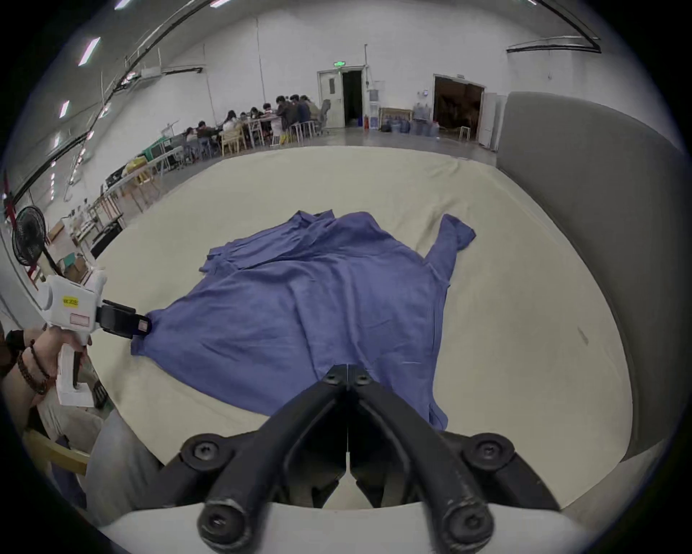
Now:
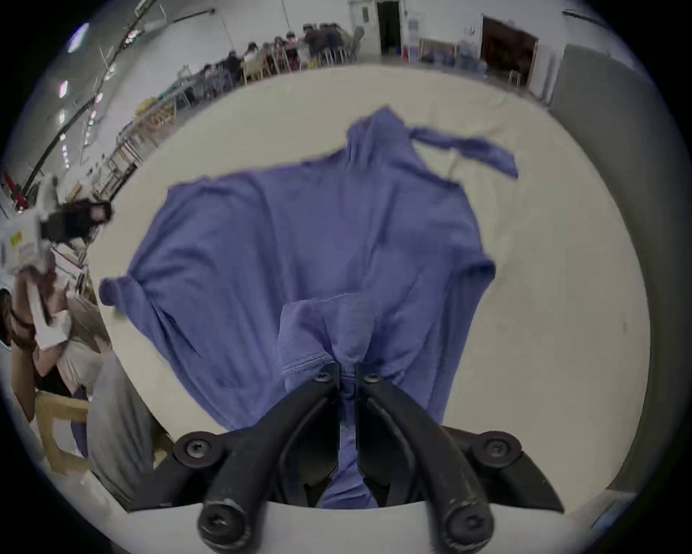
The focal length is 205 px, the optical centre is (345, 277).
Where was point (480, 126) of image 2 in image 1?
[437, 205]
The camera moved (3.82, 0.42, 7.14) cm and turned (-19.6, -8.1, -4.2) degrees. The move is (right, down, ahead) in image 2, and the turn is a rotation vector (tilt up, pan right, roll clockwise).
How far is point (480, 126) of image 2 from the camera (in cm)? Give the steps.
Match in image 1: (437, 205)
Lens distortion: too large to triangulate
Depth ≈ 31.0 cm
